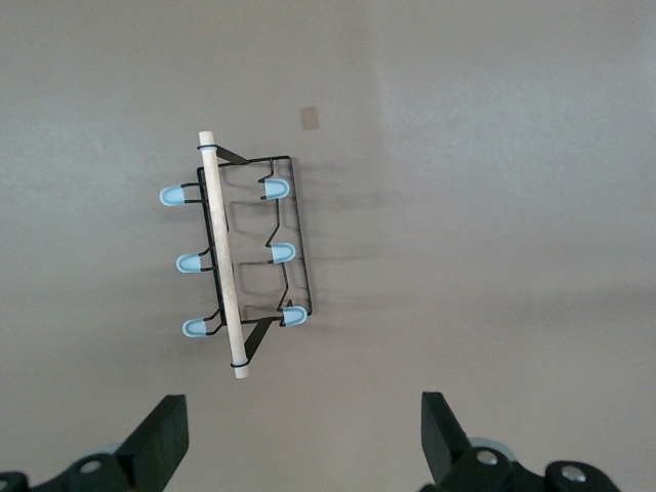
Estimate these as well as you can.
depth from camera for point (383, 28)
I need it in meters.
0.527 meters
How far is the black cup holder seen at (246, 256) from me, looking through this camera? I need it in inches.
22.3 inches
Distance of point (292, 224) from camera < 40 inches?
Yes
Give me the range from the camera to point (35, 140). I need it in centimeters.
54.8 centimeters
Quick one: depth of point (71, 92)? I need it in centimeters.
54.0 centimeters
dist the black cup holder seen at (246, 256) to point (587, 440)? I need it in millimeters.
584 millimeters
